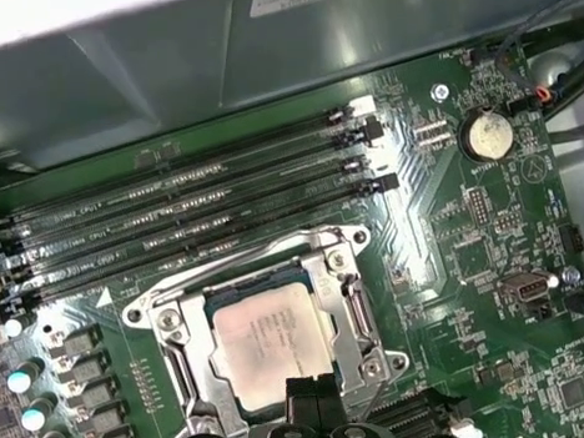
Relative to the camera, the spot at column 369, row 115 sits at a depth of 0.190 m.
Seen from the camera, the motherboard @ column 474, row 275 lies at a depth of 0.215 m.
Measured from the camera, the spot at column 389, row 347 is 0.209 m away.
The spot at column 449, row 149 appears at a camera distance of 0.210 m.
The scene depth at the spot at column 472, row 386 is 0.217 m.
The spot at column 233, row 190 appears at a camera distance of 0.193 m.
Relative to the camera, the spot at column 201, row 320 sits at a depth of 0.189 m.
